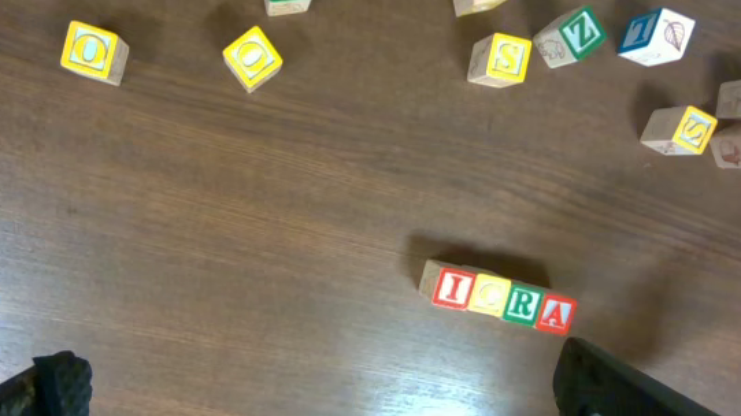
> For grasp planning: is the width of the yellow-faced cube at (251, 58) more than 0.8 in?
Yes.
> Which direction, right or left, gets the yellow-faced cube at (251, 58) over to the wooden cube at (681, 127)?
right
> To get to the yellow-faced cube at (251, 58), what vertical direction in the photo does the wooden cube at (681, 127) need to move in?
up
